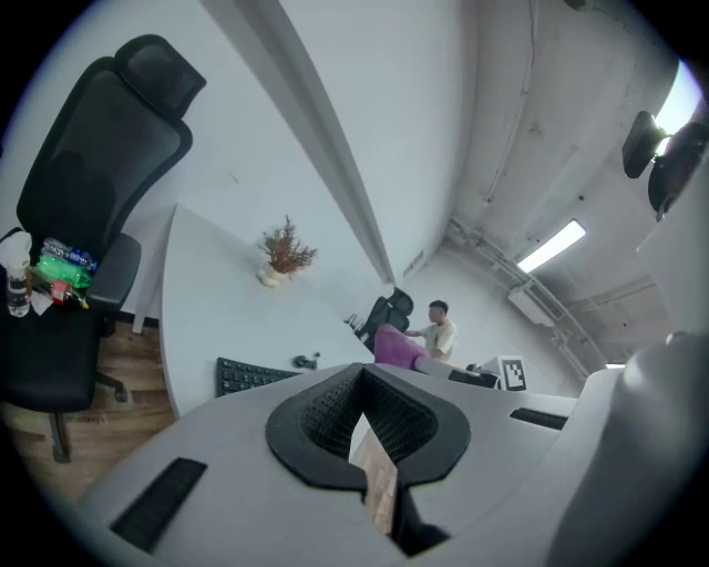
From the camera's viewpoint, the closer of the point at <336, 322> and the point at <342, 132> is the point at <342, 132>.
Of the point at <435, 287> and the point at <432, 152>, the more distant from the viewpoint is the point at <435, 287>.
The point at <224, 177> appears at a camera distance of 526 mm.
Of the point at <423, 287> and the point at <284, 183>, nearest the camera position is the point at <284, 183>.
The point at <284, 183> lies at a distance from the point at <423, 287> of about 3155 mm.
